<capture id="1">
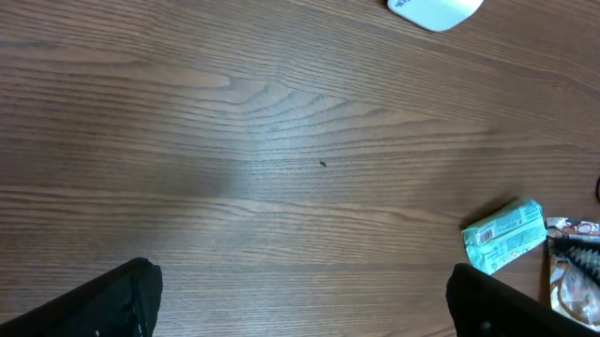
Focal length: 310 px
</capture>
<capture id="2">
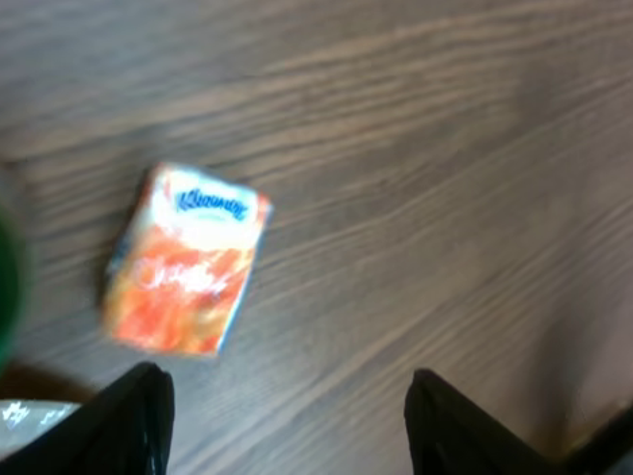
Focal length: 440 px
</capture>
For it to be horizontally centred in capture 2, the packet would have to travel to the right.
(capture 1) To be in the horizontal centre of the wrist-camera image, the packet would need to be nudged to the left.
